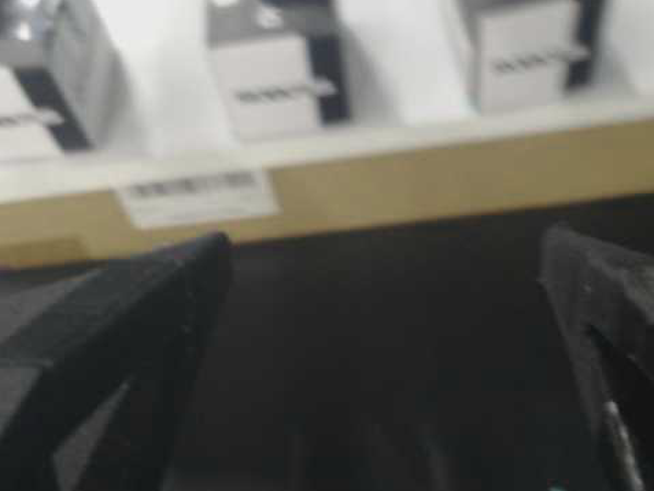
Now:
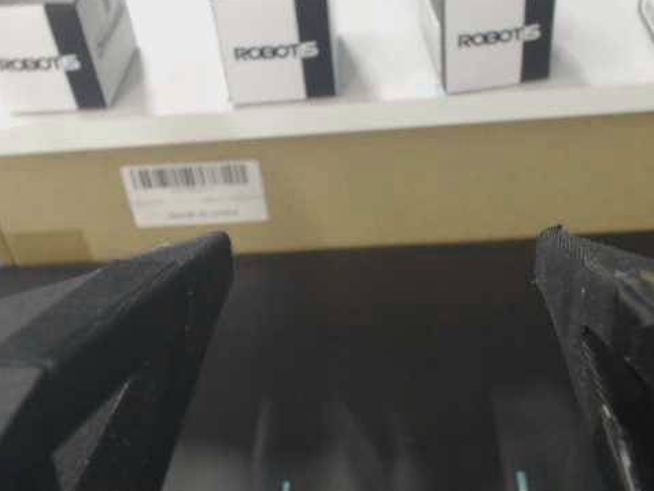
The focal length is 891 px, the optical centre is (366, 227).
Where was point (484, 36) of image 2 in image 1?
[523, 60]
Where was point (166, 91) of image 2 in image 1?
[159, 118]
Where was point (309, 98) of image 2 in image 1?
[322, 126]
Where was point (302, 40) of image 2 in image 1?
[313, 80]
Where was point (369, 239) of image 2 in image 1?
[387, 220]
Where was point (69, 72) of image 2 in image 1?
[47, 126]
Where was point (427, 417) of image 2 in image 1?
[466, 436]
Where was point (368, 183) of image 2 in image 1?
[386, 177]
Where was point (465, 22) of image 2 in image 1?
[502, 49]
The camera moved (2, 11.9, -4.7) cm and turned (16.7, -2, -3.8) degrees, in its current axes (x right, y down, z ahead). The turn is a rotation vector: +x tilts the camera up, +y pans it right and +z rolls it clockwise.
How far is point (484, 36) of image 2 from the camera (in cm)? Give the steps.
Same point in image 1: (523, 60)
Lens distortion: small
Without the rotation = (523, 60) rotated by (-16.7, 2, 3.8) degrees = (556, 333)
Parallax in y = 333 - 36 = 297 px
Pixels from centre = 333 - 227 = 106 px
Depth = (focal length * move down - pixels from centre * move ahead) / parallax = (891 * 11.9 - 106 * (-4.7)) / 297 = (10602.9 - (-498.2)) / 297 = 11101.1 / 297 = 37.4 cm
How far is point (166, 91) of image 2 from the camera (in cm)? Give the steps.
Same point in image 1: (159, 118)
Lens distortion: small
Without the rotation = (159, 118) rotated by (-16.7, 2, 3.8) degrees = (190, 367)
Parallax in y = 367 - 91 = 276 px
Pixels from centre = 367 - 227 = 140 px
Depth = (focal length * move down - pixels from centre * move ahead) / parallax = (891 * 11.9 - 140 * (-4.7)) / 276 = (10602.9 - (-658)) / 276 = 11260.9 / 276 = 40.8 cm
